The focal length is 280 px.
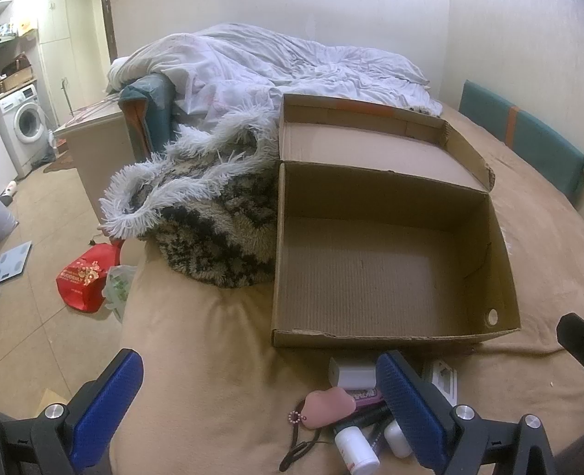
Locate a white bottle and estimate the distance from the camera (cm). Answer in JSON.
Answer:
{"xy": [356, 451], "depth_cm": 18.8}

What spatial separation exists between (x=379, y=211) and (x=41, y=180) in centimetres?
245.2

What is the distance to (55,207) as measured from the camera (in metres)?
1.270

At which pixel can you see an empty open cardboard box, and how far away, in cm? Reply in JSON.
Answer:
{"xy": [387, 273], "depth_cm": 36.0}

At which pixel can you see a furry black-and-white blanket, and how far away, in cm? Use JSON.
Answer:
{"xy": [212, 213], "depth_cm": 34.1}

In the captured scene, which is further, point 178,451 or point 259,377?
point 259,377

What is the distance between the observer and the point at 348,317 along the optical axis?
1.066 ft

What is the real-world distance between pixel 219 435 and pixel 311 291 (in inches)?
7.73

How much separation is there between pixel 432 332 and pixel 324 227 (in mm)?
202

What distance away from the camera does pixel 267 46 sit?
4.001 feet

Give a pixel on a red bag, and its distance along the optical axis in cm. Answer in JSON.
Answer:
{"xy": [83, 277], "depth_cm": 79.5}

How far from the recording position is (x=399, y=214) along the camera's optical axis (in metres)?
0.375

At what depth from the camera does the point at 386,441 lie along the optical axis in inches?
8.40

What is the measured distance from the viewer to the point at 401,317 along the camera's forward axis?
32.7 cm

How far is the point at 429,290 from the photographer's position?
35.1 cm

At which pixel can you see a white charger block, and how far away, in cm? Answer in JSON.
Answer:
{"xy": [350, 375], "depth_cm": 24.6}

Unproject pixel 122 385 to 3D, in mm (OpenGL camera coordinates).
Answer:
(-58, -50, -75)

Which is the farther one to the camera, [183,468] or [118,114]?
[118,114]

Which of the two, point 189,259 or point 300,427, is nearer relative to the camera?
point 300,427

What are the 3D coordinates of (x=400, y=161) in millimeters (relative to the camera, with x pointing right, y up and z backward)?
(140, 99, -337)

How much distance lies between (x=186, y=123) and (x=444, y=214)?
0.516 m

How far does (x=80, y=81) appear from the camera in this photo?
2.190 m

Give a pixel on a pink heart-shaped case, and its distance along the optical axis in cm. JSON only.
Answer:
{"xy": [327, 409], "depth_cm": 23.5}
